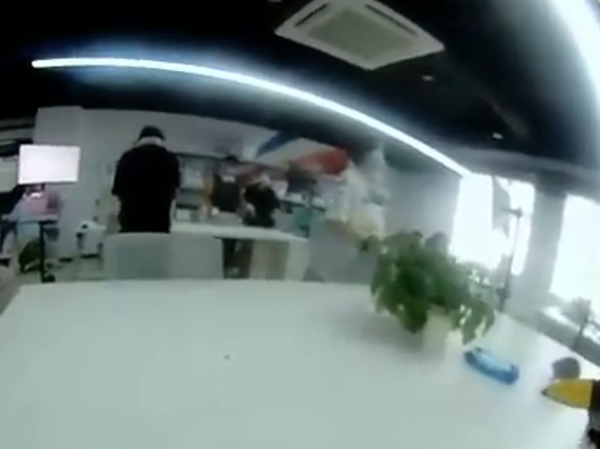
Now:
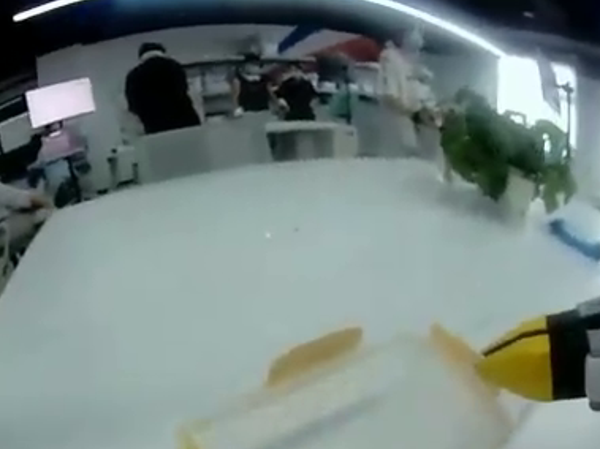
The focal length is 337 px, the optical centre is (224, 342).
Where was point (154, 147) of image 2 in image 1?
[123, 247]
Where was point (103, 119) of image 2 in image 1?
[83, 190]
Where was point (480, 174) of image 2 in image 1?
[403, 312]
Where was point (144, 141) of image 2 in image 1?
[116, 238]
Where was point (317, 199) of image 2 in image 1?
[253, 327]
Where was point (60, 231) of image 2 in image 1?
[30, 310]
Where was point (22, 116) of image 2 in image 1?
[11, 160]
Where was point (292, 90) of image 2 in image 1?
[258, 197]
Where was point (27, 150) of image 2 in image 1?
[6, 199]
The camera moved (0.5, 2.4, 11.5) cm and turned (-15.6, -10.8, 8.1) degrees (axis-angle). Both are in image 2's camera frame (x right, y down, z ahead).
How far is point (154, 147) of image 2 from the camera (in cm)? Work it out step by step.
In image 1: (123, 247)
Lens distortion: too large to triangulate
Estimated depth ≈ 87.3 cm
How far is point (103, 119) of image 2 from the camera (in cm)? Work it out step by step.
In image 1: (83, 190)
Lens distortion: too large to triangulate
Estimated depth ≈ 299.6 cm
